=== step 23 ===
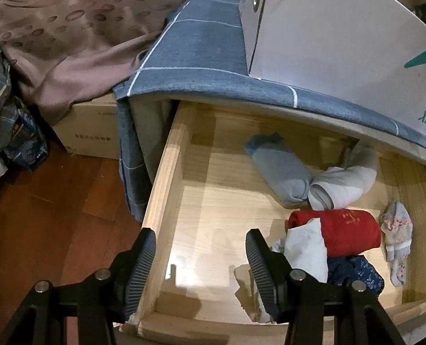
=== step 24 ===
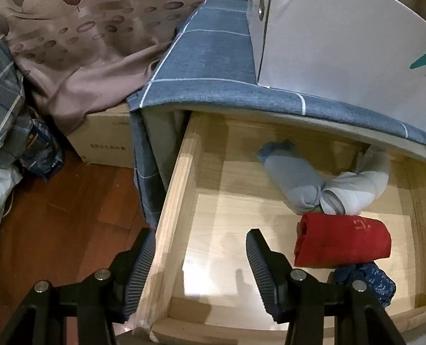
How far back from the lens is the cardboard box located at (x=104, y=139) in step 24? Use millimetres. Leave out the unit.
530
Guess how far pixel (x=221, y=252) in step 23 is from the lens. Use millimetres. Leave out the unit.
228
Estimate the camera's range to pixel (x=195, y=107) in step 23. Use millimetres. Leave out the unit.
265
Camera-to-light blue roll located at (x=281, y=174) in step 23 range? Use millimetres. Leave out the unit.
244
